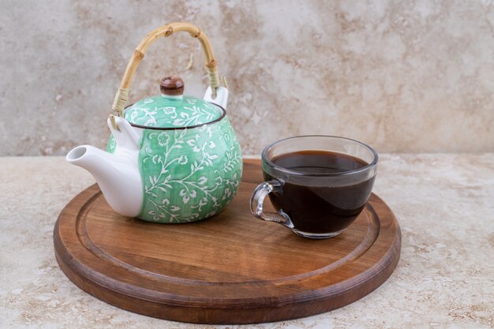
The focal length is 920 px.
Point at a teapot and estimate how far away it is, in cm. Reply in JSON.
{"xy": [168, 146], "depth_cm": 79.6}
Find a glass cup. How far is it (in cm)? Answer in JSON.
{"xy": [315, 183], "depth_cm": 75.5}
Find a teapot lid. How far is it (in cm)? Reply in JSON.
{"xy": [172, 108], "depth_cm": 81.3}
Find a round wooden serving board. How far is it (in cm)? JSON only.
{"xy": [222, 262], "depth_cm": 76.2}
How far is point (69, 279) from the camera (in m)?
0.770
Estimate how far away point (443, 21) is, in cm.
107.1
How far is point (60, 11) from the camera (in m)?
1.059
